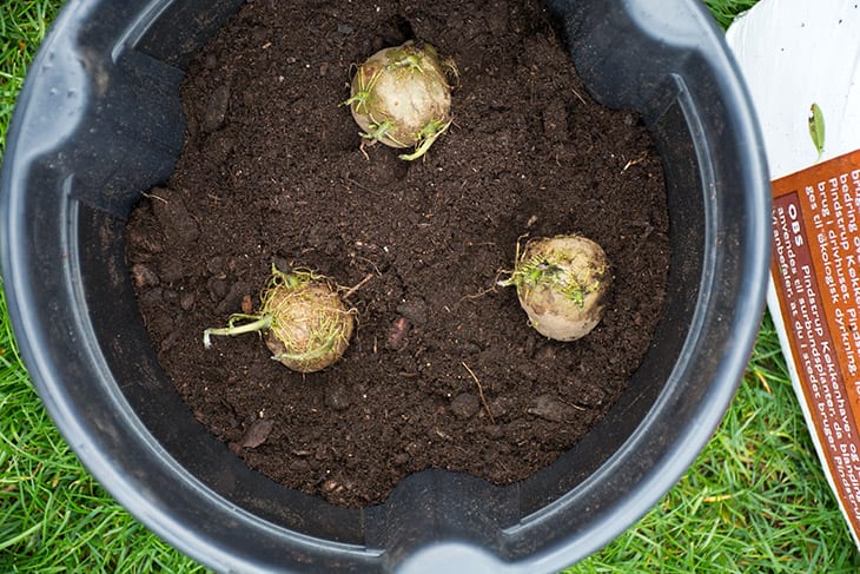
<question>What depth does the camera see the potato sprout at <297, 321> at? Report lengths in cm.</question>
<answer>60.2 centimeters</answer>
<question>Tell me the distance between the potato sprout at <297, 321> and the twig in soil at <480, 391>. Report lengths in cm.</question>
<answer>10.2 centimeters</answer>
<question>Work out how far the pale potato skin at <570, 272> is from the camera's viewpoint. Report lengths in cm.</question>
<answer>59.4 centimeters</answer>
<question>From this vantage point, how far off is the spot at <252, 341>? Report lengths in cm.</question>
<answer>63.1 centimeters</answer>
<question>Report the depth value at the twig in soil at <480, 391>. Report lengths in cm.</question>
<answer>63.0 centimeters</answer>
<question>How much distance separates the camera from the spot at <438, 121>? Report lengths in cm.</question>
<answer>61.0 centimeters</answer>
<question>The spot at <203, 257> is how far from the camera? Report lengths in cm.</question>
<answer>62.8 centimeters</answer>
